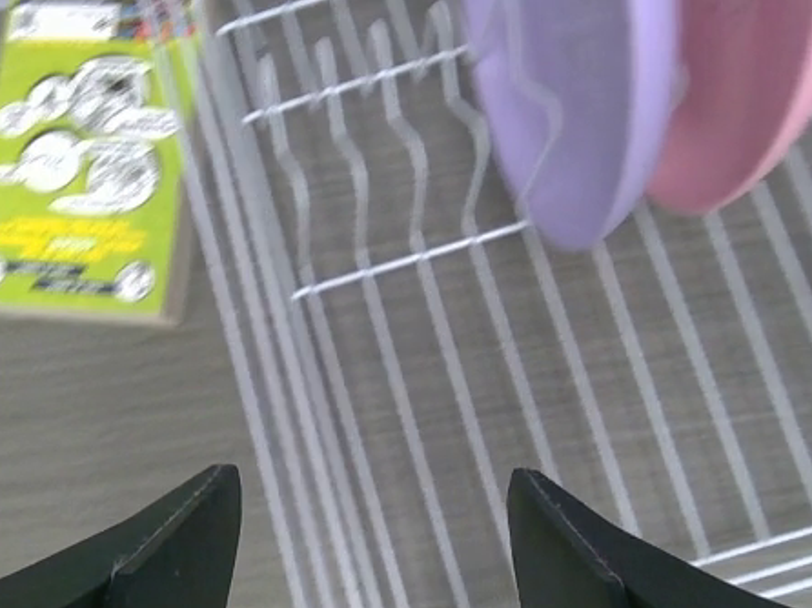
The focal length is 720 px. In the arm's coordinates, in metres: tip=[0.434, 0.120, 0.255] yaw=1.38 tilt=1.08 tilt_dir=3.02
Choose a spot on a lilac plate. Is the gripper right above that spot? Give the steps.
Lilac plate: pixel (572, 40)
Going straight down, the gripper lands at: (437, 520)
Gap right in the picture ≈ 0.064 m
Gap up in the picture ≈ 0.189 m
Picture right, in the arm's axes = (cos(yaw), sin(yaw)) = (cos(1.38), sin(1.38)) = (0.190, 0.982)
Picture up, in the arm's axes = (-sin(yaw), cos(yaw)) = (-0.982, 0.190)
Move = gap right × picture right + gap up × picture up = 0.064 × (0.190, 0.982) + 0.189 × (-0.982, 0.190) = (-0.173, 0.099) m
Target = tip + move = (0.434, 0.120) + (-0.173, 0.099) = (0.261, 0.219) m
Distance to move = √((-0.173)² + 0.099²) = 0.199 m
Lined up (within 0.02 m)? 0.199 ≥ 0.02, so no
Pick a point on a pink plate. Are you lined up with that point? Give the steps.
Pink plate: pixel (763, 26)
Going straight down, the gripper lands at: (437, 520)
Gap right in the picture ≈ 0.129 m
Gap up in the picture ≈ 0.173 m
Picture right, in the arm's axes = (cos(yaw), sin(yaw)) = (cos(1.38), sin(1.38)) = (0.190, 0.982)
Picture up, in the arm's axes = (-sin(yaw), cos(yaw)) = (-0.982, 0.190)
Move = gap right × picture right + gap up × picture up = 0.129 × (0.190, 0.982) + 0.173 × (-0.982, 0.190) = (-0.145, 0.160) m
Target = tip + move = (0.434, 0.120) + (-0.145, 0.160) = (0.289, 0.280) m
Distance to move = √((-0.145)² + 0.160²) = 0.216 m
Lined up (within 0.02 m)? 0.216 ≥ 0.02, so no
